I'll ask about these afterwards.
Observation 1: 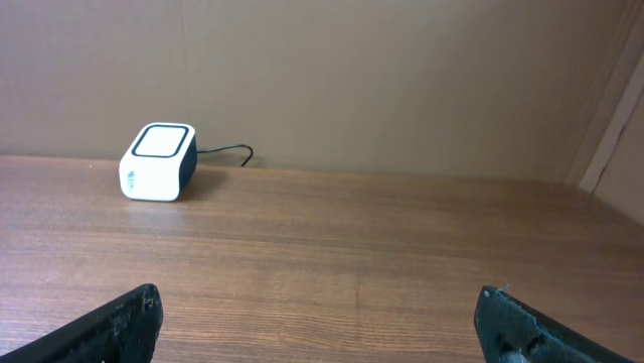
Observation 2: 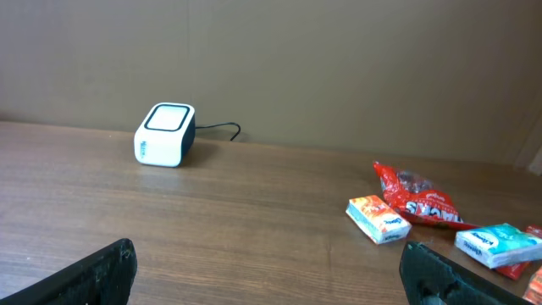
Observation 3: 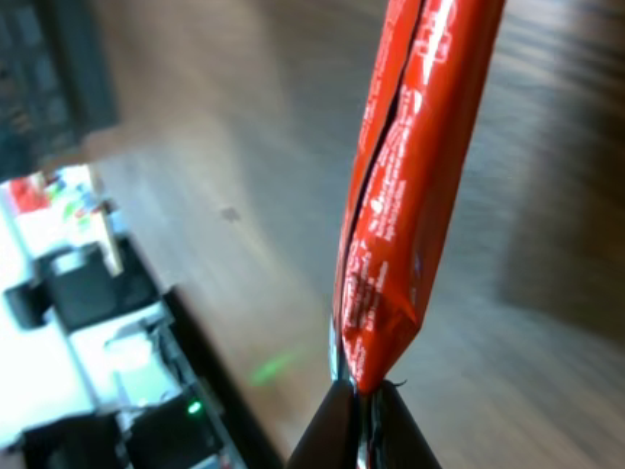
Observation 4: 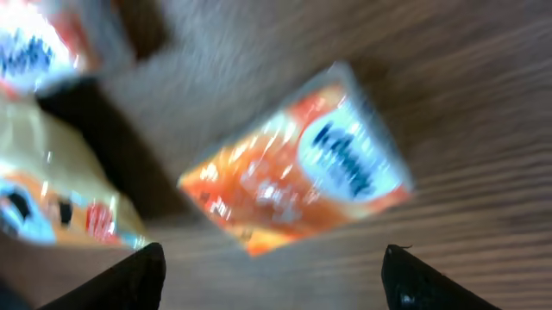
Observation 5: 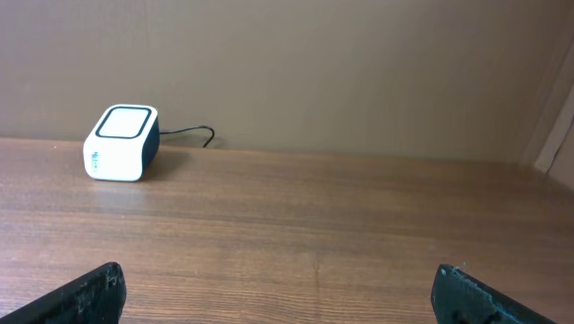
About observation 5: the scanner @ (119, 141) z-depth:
47.4 cm.
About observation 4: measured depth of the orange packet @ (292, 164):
9.5 cm.
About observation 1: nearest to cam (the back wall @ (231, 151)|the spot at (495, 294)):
The spot at (495, 294).
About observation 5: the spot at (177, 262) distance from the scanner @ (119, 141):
23.0 cm.
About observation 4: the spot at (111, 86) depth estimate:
13.3 cm.
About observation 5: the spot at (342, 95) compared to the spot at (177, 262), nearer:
The spot at (177, 262).
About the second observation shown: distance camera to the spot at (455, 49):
52.4 cm.
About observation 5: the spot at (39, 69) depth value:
56.5 cm.
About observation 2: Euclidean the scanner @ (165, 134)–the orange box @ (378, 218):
37.6 cm.
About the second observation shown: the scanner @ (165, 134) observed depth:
49.4 cm.
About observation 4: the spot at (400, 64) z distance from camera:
9.8 cm.
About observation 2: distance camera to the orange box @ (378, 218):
36.5 cm.
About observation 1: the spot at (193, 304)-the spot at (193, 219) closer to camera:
The spot at (193, 304).
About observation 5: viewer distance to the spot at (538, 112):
61.7 cm.
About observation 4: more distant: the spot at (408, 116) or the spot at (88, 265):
The spot at (88, 265).
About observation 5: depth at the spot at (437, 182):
56.4 cm.
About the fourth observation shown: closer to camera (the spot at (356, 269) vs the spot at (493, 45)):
The spot at (493, 45).
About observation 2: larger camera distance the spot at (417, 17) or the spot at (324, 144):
The spot at (324, 144).
